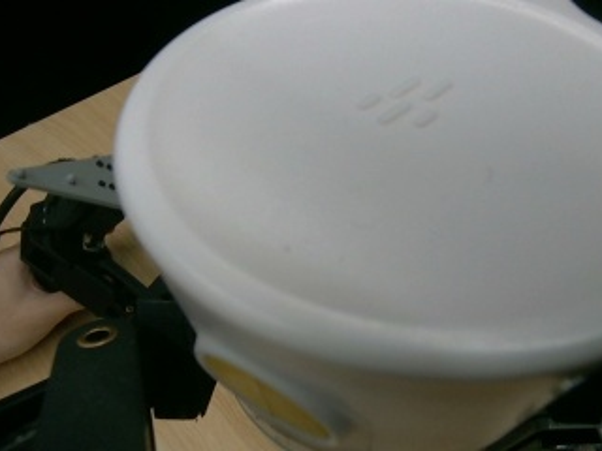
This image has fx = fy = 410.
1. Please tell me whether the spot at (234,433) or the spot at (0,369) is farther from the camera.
It's the spot at (0,369).
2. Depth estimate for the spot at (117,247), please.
Its depth is about 0.391 m.
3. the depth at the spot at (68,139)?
Estimated at 0.482 m.
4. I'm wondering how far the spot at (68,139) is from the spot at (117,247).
About 0.177 m.
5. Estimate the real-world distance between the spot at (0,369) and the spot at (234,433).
I get 0.199 m.
